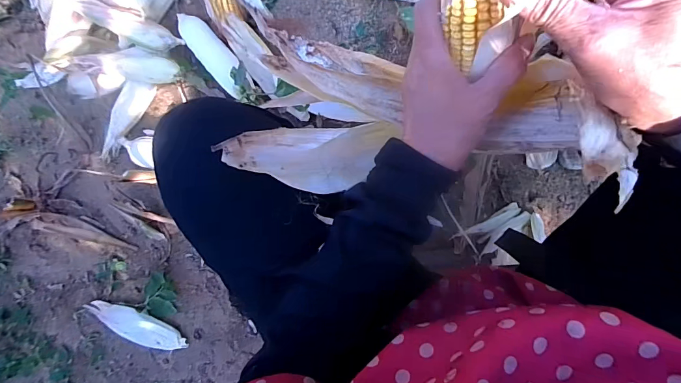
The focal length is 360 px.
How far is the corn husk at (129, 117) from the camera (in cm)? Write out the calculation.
Opposite edges: (145, 83), (102, 158)
Actual span: about 17.5 cm
Span in the image = sqrt((145 - 102)^2 + (158 - 83)^2) = 86 px
Depth = focal length * actual span / span in the image = 360 * 17.5 / 86 = 73.3 cm
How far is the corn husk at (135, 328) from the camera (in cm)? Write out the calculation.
Opposite edges: (86, 304), (186, 348)
Actual span: about 22.7 cm
Span in the image = sqrt((186 - 86)^2 + (348 - 304)^2) = 109 px
Depth = focal length * actual span / span in the image = 360 * 22.7 / 109 = 75.0 cm
